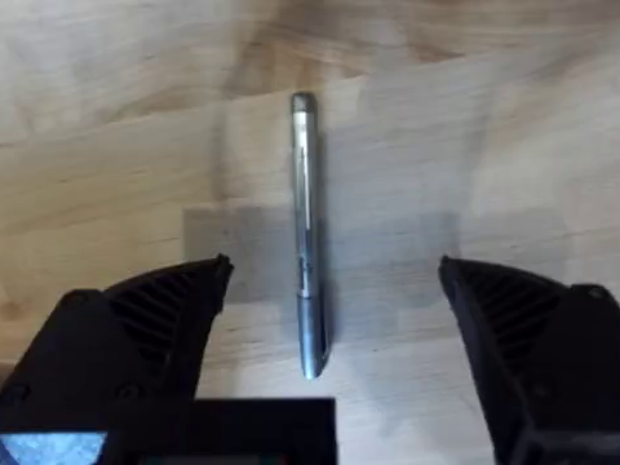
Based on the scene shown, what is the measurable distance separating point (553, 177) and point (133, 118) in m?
0.201

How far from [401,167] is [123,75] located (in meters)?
0.137

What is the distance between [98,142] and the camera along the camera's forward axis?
23.2 cm

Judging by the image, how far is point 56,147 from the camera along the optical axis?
0.769 feet

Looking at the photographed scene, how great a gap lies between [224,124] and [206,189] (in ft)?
0.108

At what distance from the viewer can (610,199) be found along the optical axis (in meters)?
0.219

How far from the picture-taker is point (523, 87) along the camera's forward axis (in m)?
0.210

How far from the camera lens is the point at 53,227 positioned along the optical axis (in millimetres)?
245

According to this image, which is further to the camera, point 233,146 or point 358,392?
point 358,392

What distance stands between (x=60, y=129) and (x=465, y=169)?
195mm

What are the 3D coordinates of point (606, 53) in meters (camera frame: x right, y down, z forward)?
(0.132, -0.080, 0.204)

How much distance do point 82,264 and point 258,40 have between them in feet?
0.473

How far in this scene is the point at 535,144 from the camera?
21.6 centimetres

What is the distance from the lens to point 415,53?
0.690 ft

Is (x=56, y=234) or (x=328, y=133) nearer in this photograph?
(x=328, y=133)

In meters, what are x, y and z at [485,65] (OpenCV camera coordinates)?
(0.079, -0.076, 0.209)

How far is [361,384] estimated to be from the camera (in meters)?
0.256

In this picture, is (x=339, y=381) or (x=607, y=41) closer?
(x=607, y=41)

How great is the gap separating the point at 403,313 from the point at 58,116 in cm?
19.5

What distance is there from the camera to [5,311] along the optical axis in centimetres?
26.0

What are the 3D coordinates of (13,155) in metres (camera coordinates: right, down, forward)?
(-0.145, -0.038, 0.237)
